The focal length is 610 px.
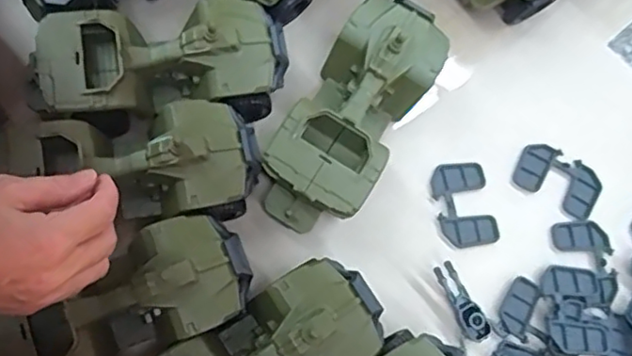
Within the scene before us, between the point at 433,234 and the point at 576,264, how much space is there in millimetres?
117

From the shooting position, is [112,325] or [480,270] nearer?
[112,325]

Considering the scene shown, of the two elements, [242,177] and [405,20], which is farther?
[405,20]

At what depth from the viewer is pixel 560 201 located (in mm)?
554

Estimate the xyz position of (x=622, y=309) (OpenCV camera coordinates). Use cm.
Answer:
(23.5, 10.6, 53.1)

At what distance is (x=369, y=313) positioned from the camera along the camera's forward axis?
424 millimetres

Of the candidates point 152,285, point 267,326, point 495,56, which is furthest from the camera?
point 495,56

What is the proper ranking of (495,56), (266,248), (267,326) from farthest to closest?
(495,56), (266,248), (267,326)

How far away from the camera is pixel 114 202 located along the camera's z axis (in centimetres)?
34.3

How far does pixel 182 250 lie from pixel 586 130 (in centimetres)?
36.7

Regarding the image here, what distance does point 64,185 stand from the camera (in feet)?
1.084

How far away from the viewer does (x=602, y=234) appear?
549mm

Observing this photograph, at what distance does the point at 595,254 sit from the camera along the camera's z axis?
1.783ft

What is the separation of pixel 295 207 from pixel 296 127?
0.202ft

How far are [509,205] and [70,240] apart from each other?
0.370 meters

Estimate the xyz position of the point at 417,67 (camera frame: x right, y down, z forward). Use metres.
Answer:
(0.071, -0.081, 0.485)

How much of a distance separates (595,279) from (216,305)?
0.314 m

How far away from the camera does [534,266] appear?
52.9cm

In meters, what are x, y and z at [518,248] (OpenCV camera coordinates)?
(0.158, 0.058, 0.529)

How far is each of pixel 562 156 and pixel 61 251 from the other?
42.8 cm

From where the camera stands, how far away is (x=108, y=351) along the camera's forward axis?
413mm

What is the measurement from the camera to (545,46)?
0.598m

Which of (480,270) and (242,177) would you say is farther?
(480,270)
